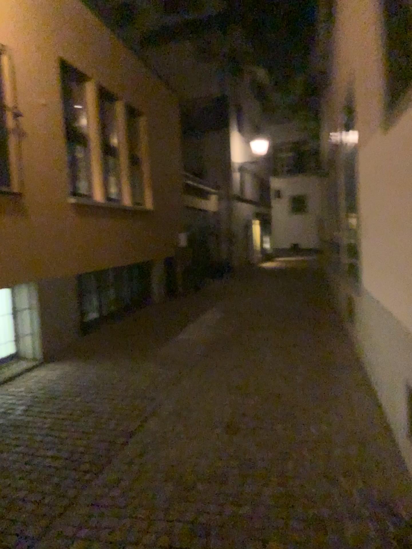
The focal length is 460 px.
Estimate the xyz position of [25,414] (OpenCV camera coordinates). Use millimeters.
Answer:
(-1584, 1285, 4082)

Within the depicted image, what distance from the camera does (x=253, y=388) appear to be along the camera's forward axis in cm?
450

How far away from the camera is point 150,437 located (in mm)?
3572

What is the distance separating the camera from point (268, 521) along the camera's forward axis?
2.42m

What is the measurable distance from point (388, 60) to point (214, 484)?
2.99 metres

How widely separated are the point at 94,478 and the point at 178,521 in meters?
0.78

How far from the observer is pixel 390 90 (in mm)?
3139

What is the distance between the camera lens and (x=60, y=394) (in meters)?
4.54

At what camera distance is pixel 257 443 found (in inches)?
131

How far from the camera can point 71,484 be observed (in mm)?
2955

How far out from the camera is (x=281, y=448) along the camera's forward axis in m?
3.22

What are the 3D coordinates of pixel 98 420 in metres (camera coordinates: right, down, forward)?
(-0.91, 1.30, 3.94)

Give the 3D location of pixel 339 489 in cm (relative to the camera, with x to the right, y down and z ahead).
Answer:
(77, 127, 265)

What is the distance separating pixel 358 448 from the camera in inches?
123
